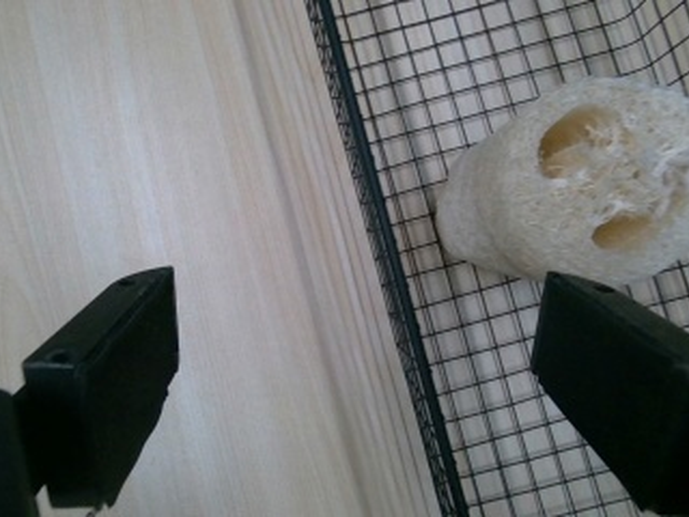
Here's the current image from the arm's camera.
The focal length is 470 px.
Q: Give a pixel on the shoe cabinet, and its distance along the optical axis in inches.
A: Not in this picture
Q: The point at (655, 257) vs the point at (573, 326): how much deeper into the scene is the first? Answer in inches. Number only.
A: 2
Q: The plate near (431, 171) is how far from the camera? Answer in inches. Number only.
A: Plate not found
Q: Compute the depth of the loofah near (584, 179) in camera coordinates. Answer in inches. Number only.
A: 6
